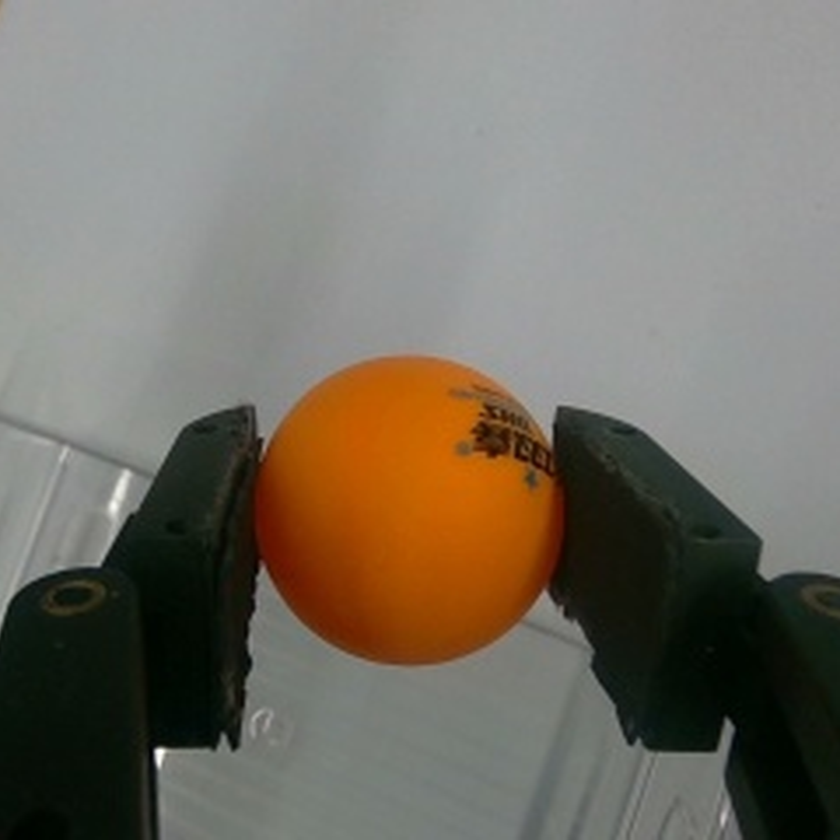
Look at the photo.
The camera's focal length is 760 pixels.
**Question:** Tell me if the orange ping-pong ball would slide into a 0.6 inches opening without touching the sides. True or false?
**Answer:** False.

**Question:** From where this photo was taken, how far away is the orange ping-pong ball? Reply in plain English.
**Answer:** The photo places the orange ping-pong ball at a depth of 3.0 inches.

